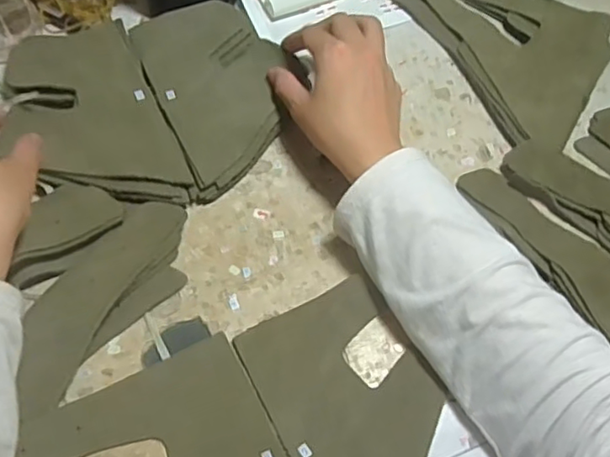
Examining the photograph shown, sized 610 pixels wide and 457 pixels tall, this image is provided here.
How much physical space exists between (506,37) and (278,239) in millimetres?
271

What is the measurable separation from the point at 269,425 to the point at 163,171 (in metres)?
0.18

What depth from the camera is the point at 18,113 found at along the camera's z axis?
0.43 meters

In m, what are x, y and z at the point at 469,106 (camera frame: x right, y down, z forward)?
(0.137, -0.101, 0.481)

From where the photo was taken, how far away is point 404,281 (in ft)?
1.21

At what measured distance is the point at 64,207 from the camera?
1.320 ft

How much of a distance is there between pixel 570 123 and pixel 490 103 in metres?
0.07

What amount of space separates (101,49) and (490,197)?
31.2cm

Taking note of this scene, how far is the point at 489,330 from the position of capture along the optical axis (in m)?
0.34

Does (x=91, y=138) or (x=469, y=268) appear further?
(x=91, y=138)

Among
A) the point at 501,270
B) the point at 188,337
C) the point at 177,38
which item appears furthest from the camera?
the point at 177,38

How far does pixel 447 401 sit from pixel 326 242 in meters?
0.13

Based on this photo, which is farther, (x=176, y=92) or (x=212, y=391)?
(x=176, y=92)

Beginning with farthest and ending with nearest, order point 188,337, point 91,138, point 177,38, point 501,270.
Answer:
point 177,38 → point 91,138 → point 188,337 → point 501,270

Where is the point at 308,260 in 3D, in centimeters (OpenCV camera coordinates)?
(0.4, 2.1, 41.3)

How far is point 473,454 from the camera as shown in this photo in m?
0.36

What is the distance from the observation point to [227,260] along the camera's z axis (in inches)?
16.17

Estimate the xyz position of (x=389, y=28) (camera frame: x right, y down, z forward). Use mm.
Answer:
(76, -175, 517)

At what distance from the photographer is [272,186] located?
17.29 inches

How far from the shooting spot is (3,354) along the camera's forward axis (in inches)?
12.68

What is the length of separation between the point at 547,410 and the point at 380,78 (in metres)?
0.23

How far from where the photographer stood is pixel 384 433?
35.6 centimetres

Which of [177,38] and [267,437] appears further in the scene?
[177,38]
